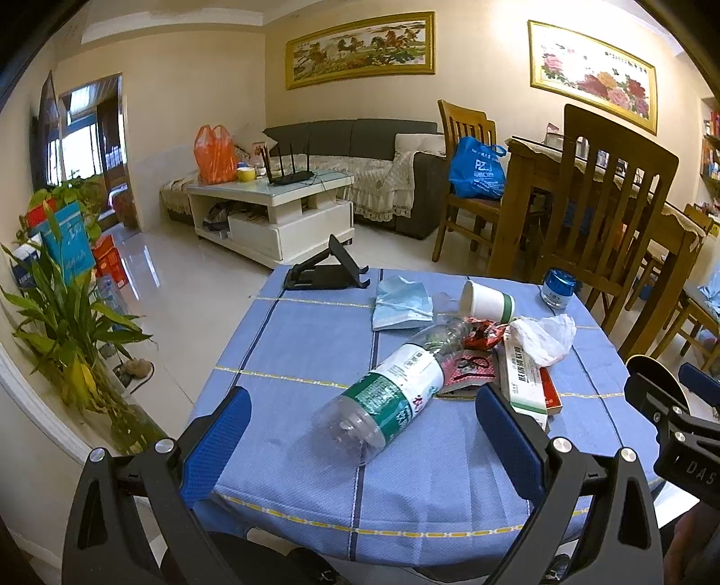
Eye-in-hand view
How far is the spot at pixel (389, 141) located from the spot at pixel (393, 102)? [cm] about 52.7 centimeters
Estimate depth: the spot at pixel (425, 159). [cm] about 150.8 centimeters
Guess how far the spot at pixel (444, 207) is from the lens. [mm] about 1373 millimeters
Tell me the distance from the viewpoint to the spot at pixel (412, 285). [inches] about 16.1 inches
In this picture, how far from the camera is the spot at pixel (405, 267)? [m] about 1.508 meters
